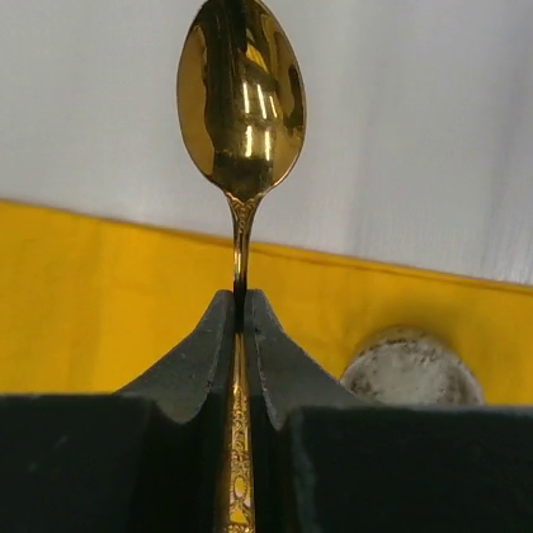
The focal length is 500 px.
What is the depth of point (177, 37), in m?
0.294
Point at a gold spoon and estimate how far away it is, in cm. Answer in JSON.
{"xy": [241, 92], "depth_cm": 11.8}
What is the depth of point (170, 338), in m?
0.312
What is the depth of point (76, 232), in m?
0.323
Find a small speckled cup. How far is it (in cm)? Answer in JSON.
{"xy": [404, 367], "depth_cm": 24.8}
